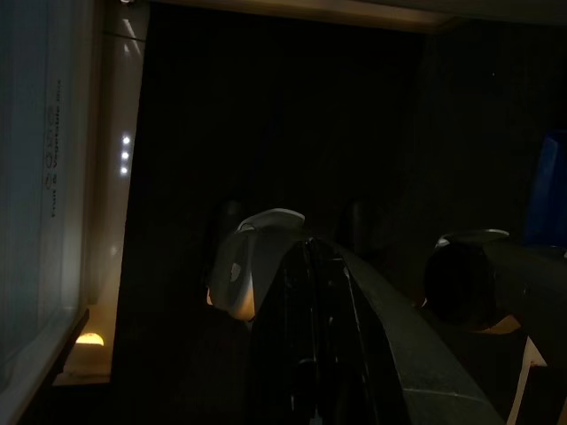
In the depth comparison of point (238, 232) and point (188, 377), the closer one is point (238, 232).
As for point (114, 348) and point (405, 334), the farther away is point (114, 348).
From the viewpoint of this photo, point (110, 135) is 58.8 centimeters away.
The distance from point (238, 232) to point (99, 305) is 43.8 centimeters.
